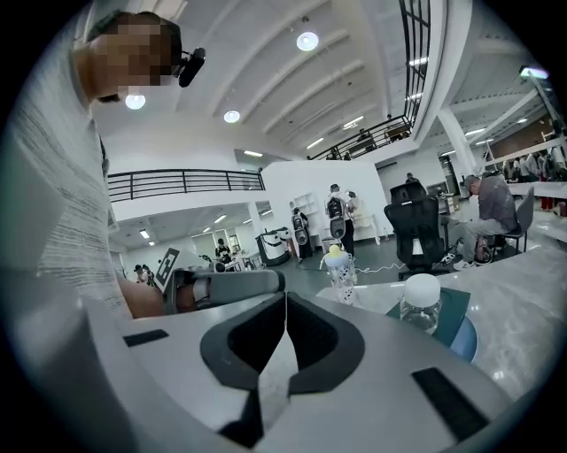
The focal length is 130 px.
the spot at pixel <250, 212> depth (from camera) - 185.4 inches
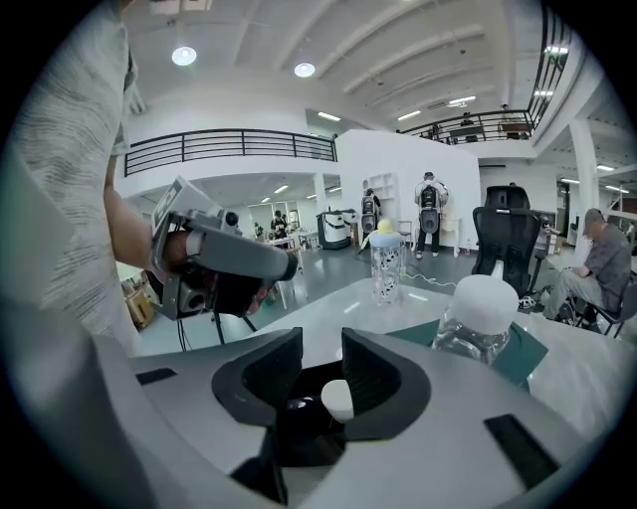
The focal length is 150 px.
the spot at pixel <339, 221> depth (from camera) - 157.2 inches
